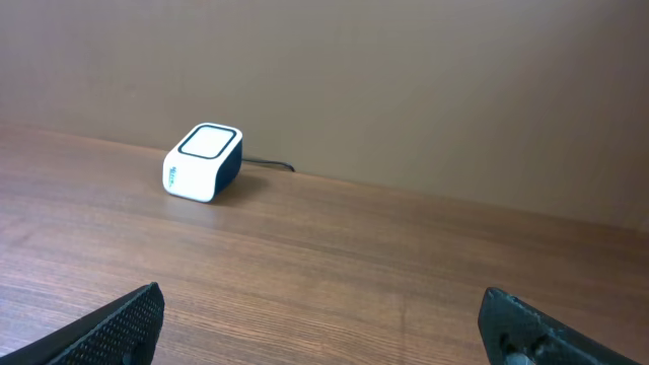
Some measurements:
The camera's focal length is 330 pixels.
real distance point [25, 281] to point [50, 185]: 226 mm
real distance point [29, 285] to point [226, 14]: 460 mm
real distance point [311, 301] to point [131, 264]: 205 mm
